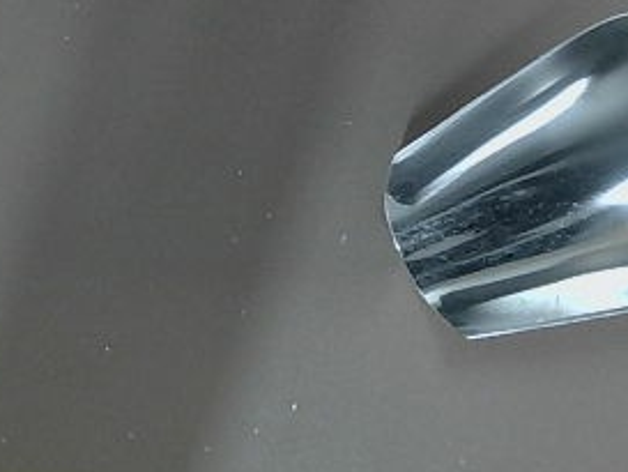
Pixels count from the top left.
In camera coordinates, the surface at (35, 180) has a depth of 15.8 inches.
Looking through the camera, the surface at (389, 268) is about 15.4 inches away.
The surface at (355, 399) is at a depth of 15.6 inches.
